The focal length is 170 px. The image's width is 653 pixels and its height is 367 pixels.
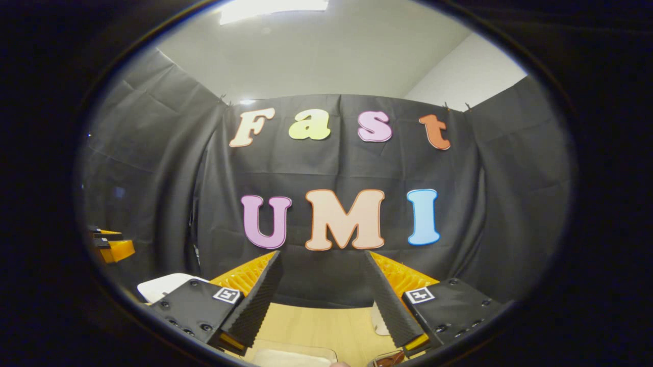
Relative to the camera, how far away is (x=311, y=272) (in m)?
0.740

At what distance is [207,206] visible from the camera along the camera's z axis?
0.687 m

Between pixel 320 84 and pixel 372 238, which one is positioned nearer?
pixel 372 238

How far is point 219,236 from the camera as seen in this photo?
66.9 cm

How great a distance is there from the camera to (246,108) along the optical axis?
0.927 meters

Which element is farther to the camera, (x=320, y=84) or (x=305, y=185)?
(x=320, y=84)

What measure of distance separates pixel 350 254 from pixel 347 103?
1.013 m

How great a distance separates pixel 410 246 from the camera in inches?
28.43

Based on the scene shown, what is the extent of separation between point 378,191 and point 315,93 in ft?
6.684

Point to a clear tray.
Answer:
(293, 355)

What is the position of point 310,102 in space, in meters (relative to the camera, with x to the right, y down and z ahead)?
(-0.108, -0.629, 0.935)

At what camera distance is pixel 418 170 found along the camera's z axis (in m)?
0.792

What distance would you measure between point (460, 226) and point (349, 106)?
1061 mm

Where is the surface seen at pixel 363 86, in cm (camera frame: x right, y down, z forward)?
(50.2, -157.0, 181.5)

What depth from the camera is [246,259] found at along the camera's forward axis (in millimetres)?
709

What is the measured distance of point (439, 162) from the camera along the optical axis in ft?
2.544

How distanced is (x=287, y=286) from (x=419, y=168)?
103.0cm

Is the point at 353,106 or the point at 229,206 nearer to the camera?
the point at 229,206
